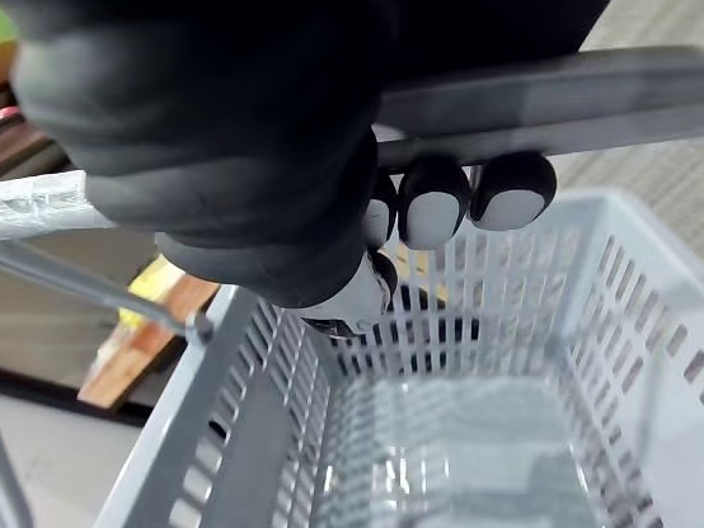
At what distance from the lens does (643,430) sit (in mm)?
225

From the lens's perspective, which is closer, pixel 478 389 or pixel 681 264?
pixel 681 264

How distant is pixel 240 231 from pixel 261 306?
210 millimetres

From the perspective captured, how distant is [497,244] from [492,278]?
0.113 feet

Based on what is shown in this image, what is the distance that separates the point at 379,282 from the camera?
11.3cm

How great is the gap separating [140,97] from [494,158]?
0.266ft

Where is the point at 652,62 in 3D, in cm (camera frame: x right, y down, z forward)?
(6.2, -4.1, 8.0)

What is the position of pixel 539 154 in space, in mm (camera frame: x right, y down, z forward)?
(46, -27, 96)

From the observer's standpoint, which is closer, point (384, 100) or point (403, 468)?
point (384, 100)

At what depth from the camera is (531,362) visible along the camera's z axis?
1.119 ft

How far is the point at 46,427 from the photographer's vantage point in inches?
33.25

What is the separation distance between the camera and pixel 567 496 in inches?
11.03

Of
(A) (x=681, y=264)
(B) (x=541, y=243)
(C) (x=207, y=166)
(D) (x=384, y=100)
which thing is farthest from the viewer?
(B) (x=541, y=243)

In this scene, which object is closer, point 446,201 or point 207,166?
point 207,166

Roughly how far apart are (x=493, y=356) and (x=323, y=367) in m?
0.158

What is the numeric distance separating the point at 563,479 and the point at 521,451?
0.035 meters

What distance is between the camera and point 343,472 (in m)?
0.321

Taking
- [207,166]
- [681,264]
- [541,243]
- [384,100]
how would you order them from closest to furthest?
[207,166], [384,100], [681,264], [541,243]

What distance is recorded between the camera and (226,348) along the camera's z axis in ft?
0.735

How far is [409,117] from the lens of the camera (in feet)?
0.277

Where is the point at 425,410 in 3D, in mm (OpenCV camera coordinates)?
(67, 136, 347)

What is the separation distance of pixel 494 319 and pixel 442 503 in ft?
0.513

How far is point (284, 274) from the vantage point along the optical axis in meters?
0.077
